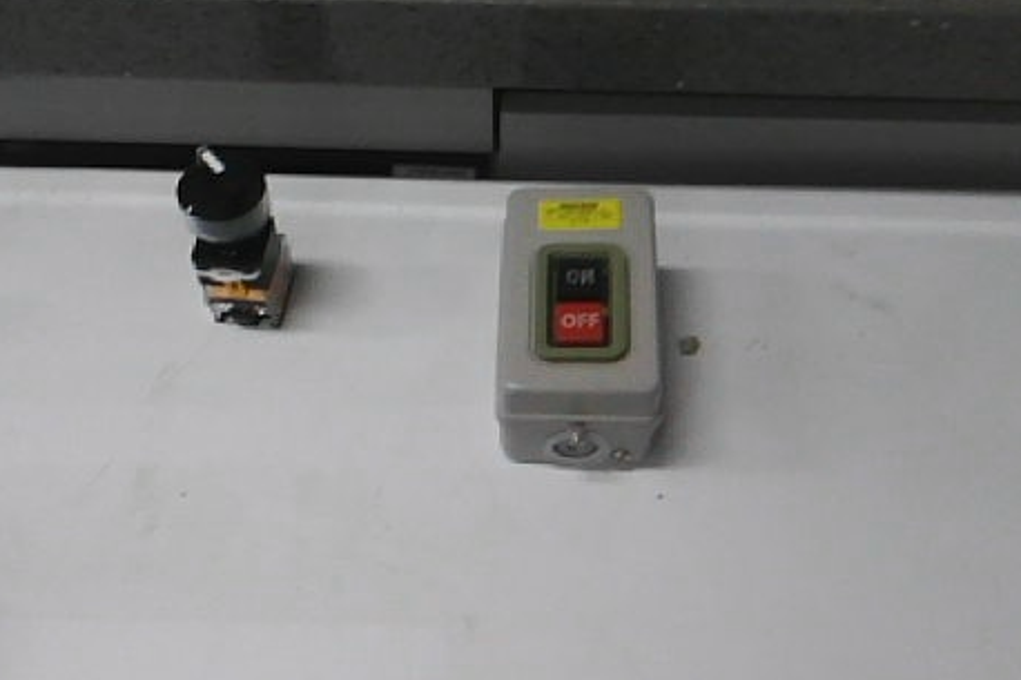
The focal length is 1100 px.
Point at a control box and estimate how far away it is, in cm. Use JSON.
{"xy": [580, 364], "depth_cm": 38.3}
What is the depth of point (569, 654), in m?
0.38
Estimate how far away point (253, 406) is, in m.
0.44
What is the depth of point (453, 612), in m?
0.39
